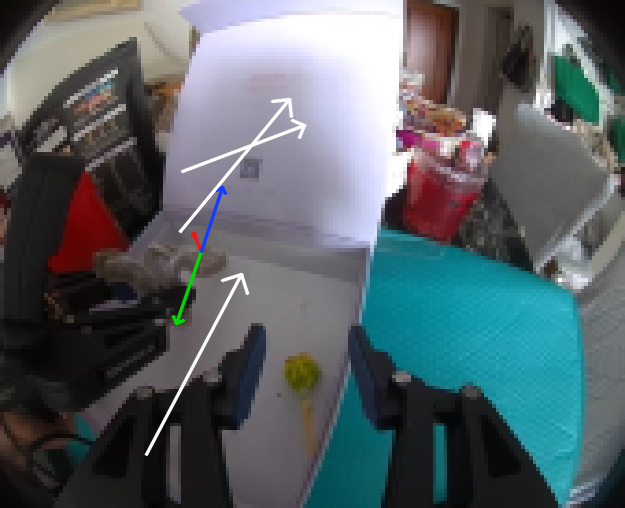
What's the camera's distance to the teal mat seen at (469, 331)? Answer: 182 mm
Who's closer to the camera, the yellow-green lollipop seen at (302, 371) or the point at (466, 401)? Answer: The point at (466, 401)
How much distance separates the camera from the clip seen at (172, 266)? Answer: 151 mm
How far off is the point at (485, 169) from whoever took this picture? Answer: 183 mm
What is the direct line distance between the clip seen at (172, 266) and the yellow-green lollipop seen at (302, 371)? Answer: 118 mm
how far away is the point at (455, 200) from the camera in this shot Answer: 202 mm
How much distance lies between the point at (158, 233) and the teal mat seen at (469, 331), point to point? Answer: 329 mm
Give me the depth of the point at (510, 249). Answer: 256 mm
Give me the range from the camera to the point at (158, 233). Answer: 223 mm
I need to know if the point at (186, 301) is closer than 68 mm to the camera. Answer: No
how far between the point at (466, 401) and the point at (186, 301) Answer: 180 mm
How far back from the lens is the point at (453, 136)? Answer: 238 mm
